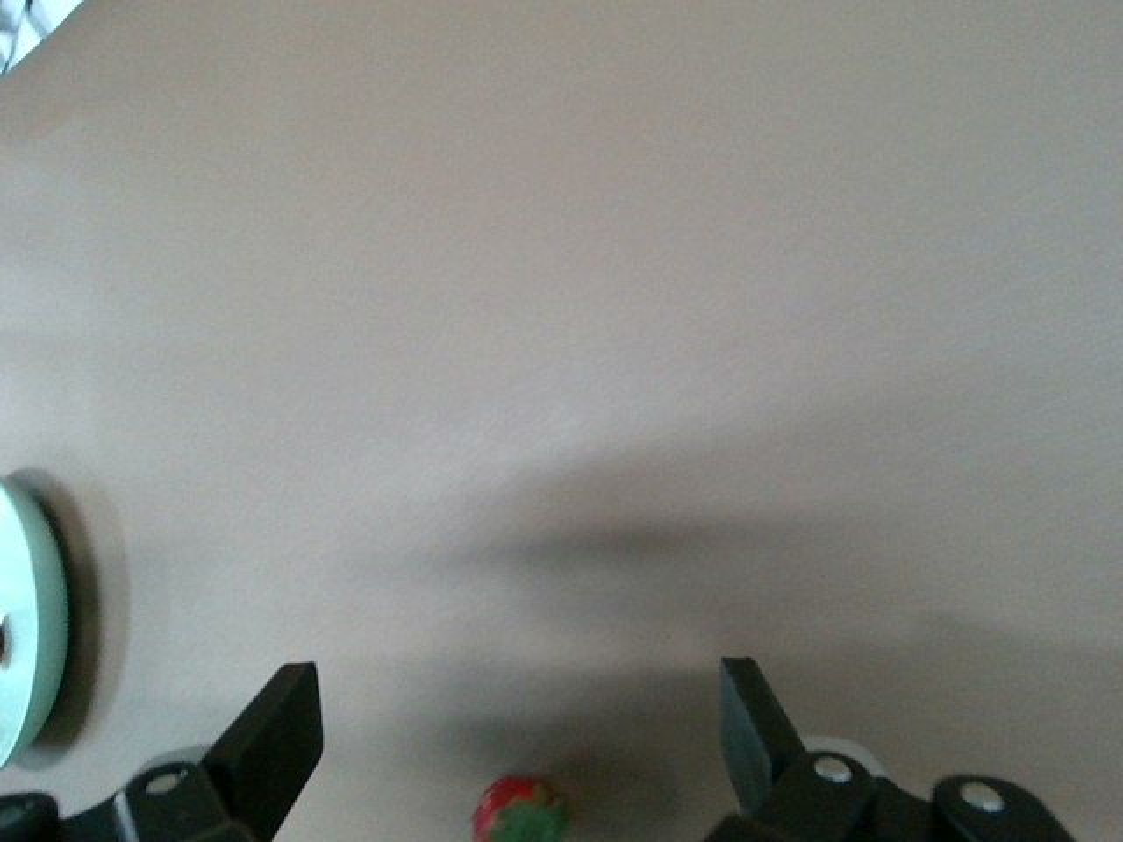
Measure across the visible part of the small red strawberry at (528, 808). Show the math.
True size: about 3.2 cm
Edges: (478, 808), (564, 808)
Size in pixels = 564 - 478 = 86 px
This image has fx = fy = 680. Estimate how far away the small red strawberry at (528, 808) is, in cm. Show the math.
Depth = focal length * true size / size in pixels = 680 * 3.2 / 86 = 25.3 cm
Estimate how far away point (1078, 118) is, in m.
0.180
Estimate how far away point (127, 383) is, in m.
0.390
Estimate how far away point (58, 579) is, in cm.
40.1
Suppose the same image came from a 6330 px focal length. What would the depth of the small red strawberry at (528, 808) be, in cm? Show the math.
Depth = focal length * true size / size in pixels = 6330 * 3.2 / 86 = 235.5 cm
